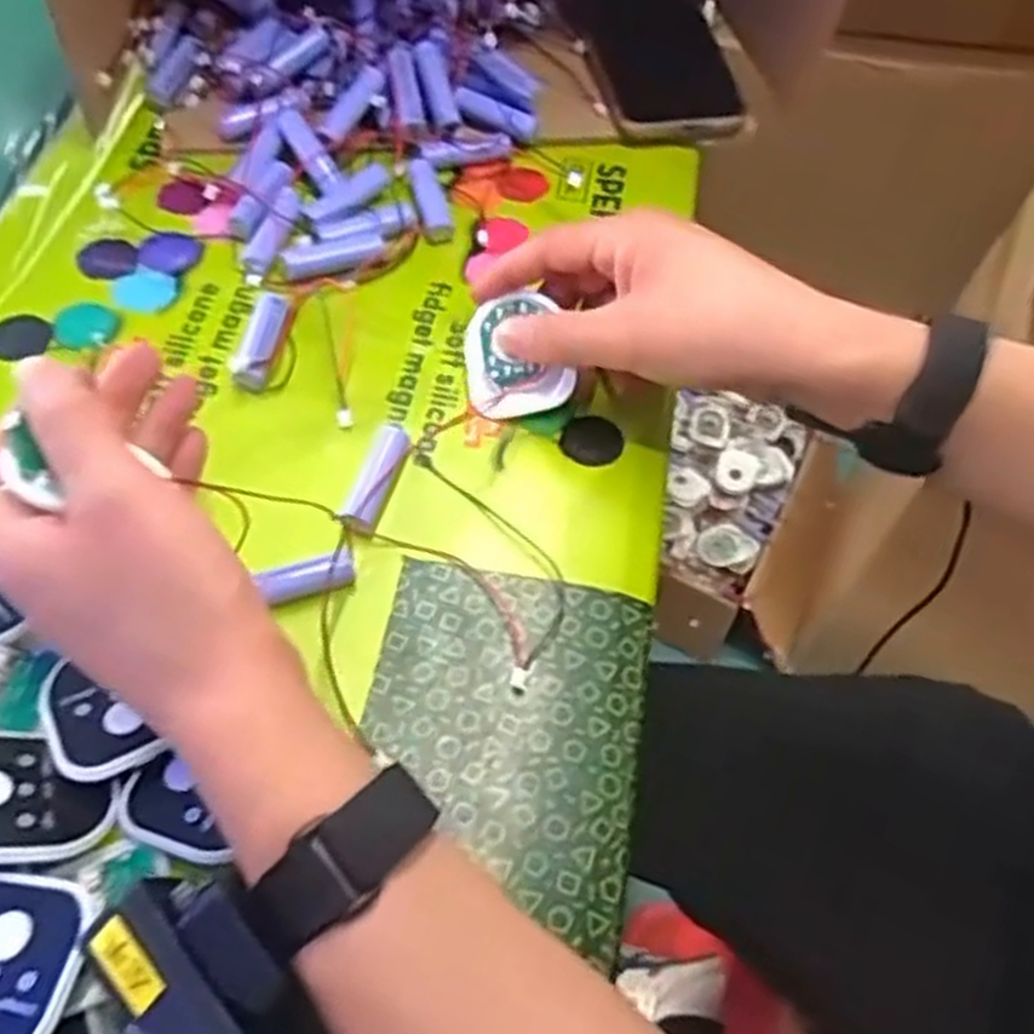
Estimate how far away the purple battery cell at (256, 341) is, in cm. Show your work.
Opposite edges: (281, 293), (243, 388)
True span ≈ 4.6 cm
Apparent span = √((281 − 243)² + (388 − 293)²) = 102 px
Focal length ≈ 970 px
Depth = focal length × true span / apparent span = 970 × 4.6 / 102 = 43.7 cm
